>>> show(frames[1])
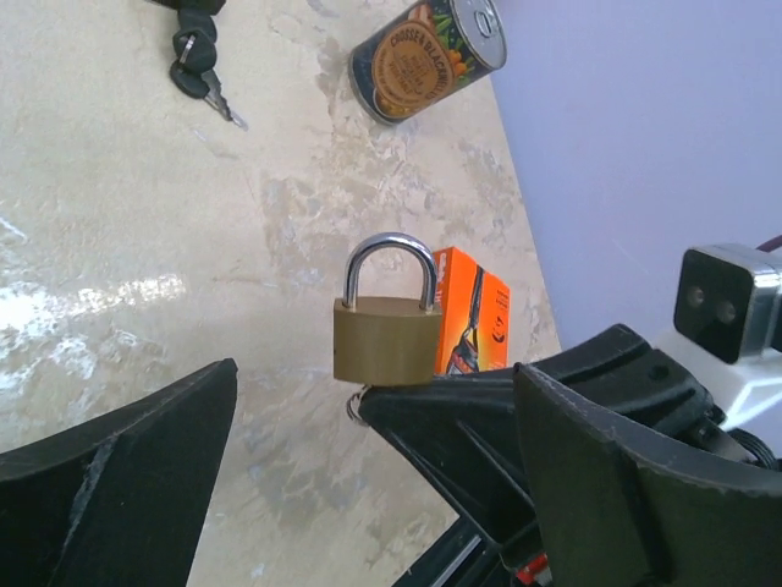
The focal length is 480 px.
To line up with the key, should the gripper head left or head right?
left
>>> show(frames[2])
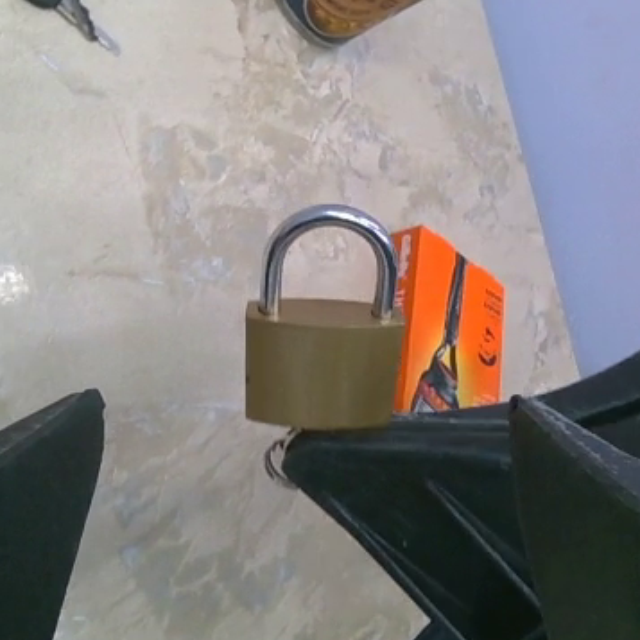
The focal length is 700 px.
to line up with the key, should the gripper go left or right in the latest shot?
left
